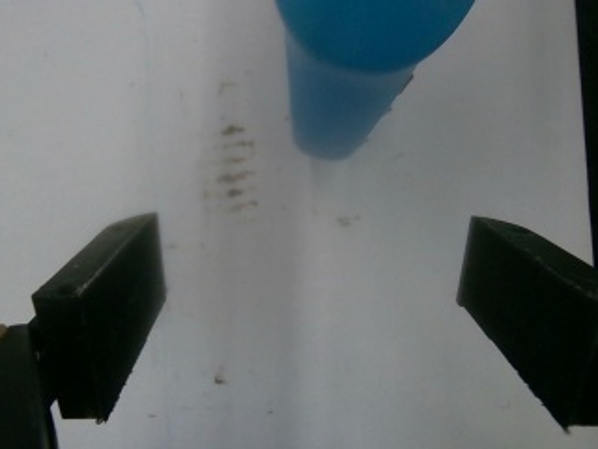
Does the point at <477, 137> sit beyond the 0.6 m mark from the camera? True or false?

False.

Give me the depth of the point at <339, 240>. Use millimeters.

About 288 mm from the camera.

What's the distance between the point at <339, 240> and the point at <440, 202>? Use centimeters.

Approximately 7.4 cm.

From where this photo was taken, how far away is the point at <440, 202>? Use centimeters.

Its depth is about 28.6 cm.

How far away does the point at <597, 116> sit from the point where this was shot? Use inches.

Close to 15.9 in.

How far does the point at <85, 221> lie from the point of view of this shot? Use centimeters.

It's 29.4 cm away.

